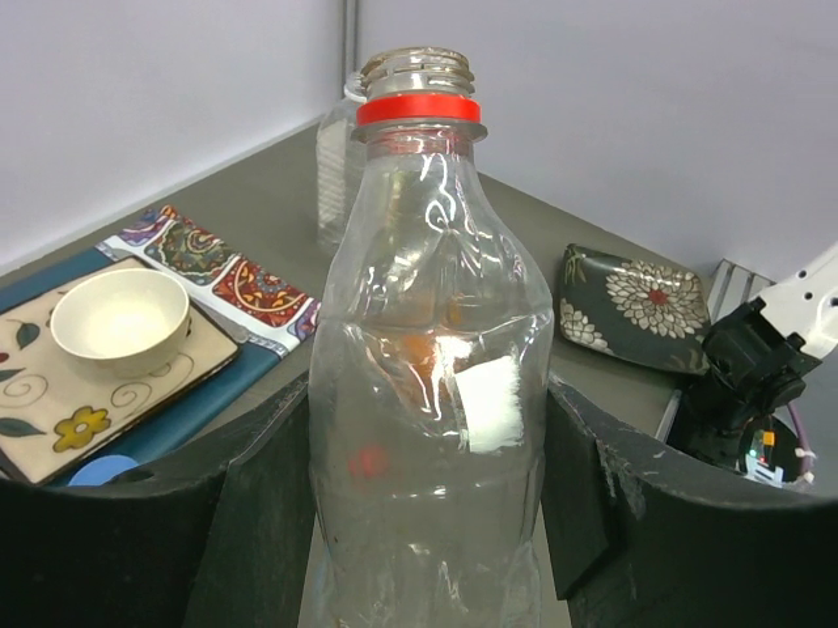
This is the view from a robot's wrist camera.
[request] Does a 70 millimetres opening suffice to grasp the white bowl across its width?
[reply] no
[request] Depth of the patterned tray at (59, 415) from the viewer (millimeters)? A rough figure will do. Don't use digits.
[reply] four hundred sixty-four millimetres
